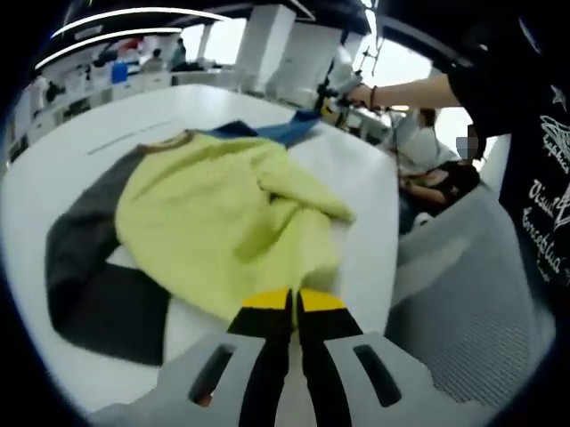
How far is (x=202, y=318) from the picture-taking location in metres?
0.118

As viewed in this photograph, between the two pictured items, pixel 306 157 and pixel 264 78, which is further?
pixel 264 78

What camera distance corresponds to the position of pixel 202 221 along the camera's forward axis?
184 millimetres

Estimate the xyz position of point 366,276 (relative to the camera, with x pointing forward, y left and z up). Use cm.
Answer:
(19.5, -8.5, -7.7)

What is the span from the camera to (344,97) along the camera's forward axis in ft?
1.382

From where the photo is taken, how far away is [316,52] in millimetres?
3352

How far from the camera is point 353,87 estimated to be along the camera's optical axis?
386 millimetres

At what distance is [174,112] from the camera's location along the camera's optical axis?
0.428m

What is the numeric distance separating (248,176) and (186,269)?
0.159 meters

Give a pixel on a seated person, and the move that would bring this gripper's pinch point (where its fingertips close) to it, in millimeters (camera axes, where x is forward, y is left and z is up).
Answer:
[437,181], offset (699, -823, 201)

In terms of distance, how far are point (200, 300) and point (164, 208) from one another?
118mm

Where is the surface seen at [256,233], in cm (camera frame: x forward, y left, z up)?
(18.8, 3.6, -2.5)

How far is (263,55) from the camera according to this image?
3.036 m

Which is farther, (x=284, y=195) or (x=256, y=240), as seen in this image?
(x=284, y=195)

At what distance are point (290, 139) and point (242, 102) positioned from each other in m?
0.381

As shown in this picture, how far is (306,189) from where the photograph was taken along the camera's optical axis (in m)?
0.259

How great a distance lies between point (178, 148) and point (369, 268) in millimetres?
350

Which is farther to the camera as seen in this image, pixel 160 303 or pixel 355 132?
pixel 355 132
